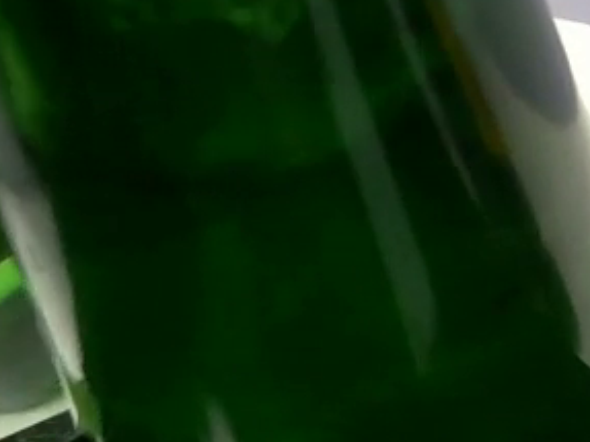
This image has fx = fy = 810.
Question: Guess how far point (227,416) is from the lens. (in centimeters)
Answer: Looks like 7.8 centimeters.

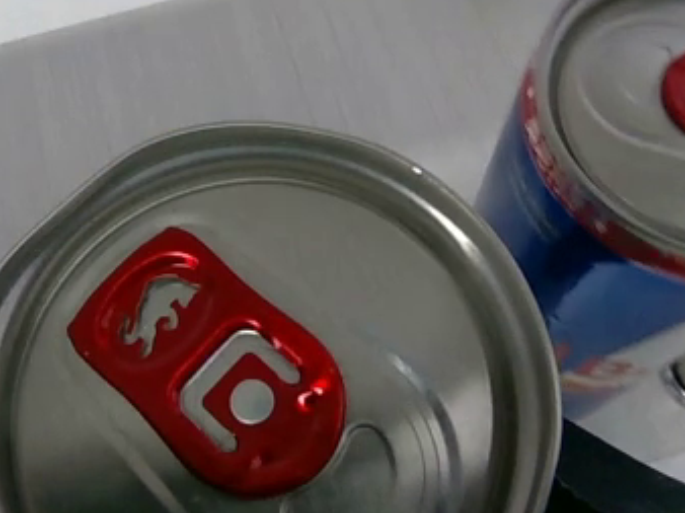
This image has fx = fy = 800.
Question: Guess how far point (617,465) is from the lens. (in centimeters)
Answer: Looks like 8.7 centimeters.

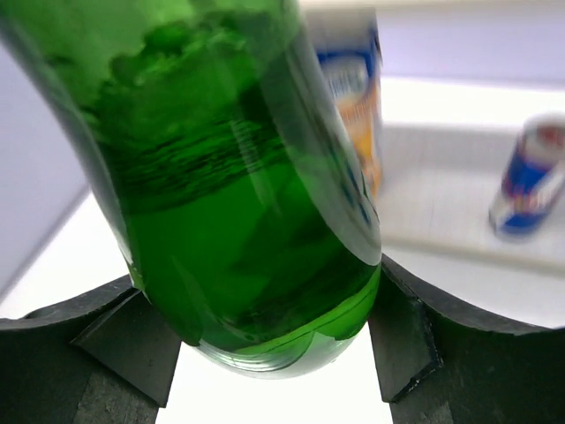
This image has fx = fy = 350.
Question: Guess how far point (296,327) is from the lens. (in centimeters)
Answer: Looks like 8.7 centimeters.

